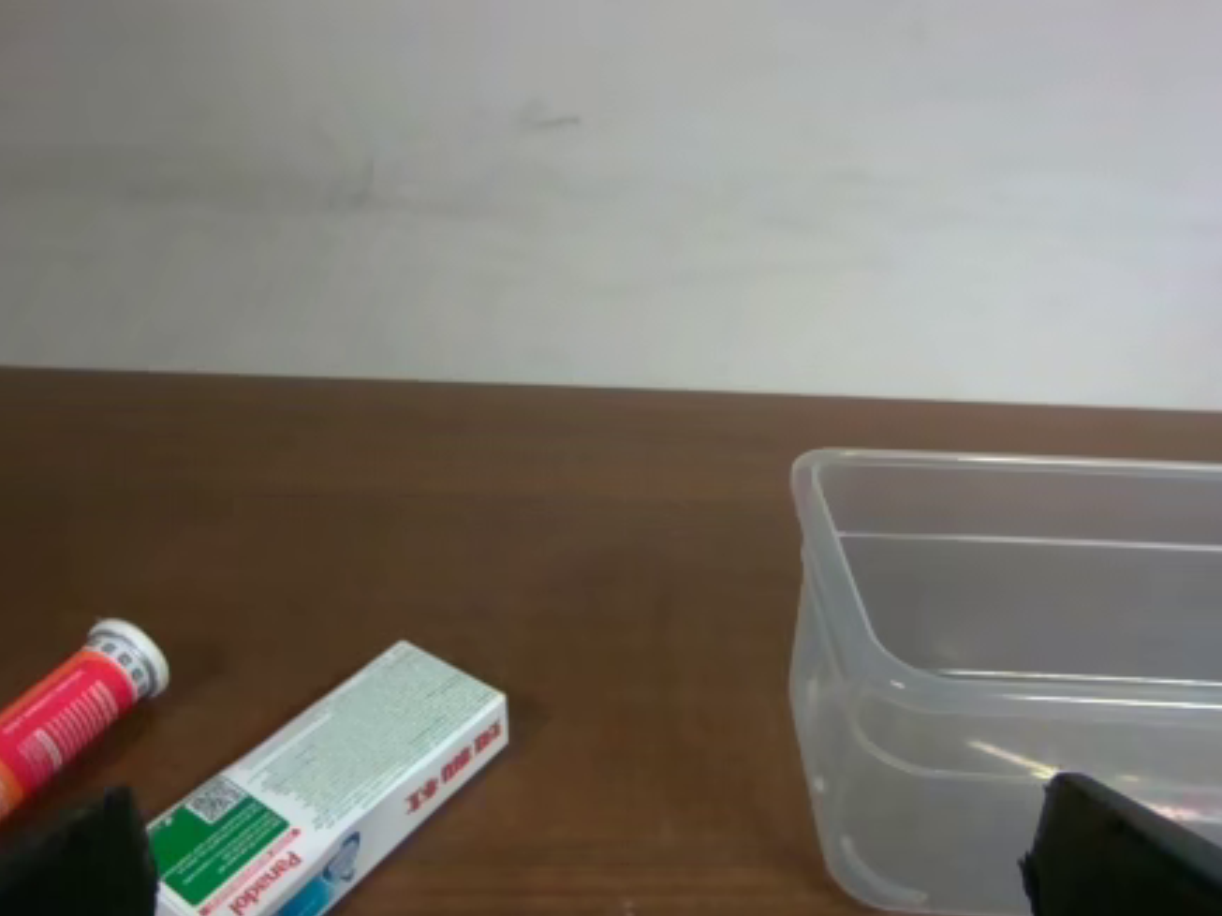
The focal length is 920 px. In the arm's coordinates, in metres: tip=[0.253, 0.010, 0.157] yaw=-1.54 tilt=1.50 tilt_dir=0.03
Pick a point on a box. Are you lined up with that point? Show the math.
Box: pixel (324, 802)
Spot straight below the gripper: below the image
Offset right in the image ≈ -0.079 m
Offset up in the image ≈ 0.130 m
Image right, in the arm's axes = (cos(yaw), sin(yaw)) = (cos(-1.54), sin(-1.54)) = (0.031, -1.000)
Image up, in the arm's axes = (-sin(yaw), cos(yaw)) = (1.000, 0.031)
Move = offset right × image right + offset up × image up = -0.079 × (0.031, -1.000) + 0.130 × (1.000, 0.031) = (0.128, 0.083) m
Goal = tip + move = (0.253, 0.010) + (0.128, 0.083) = (0.381, 0.093) m
Distance to move = √(0.128² + 0.083²) = 0.153 m
Lined up (within 0.02 m)? 0.153 ≥ 0.02, so no
